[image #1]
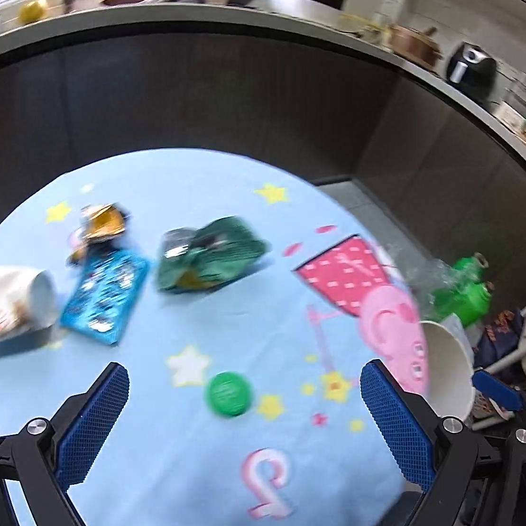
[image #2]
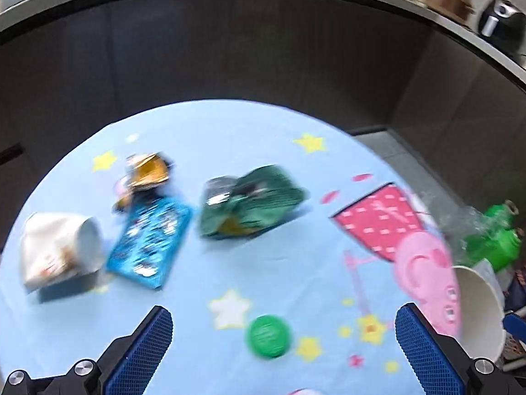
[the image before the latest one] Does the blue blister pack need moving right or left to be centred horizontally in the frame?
Right.
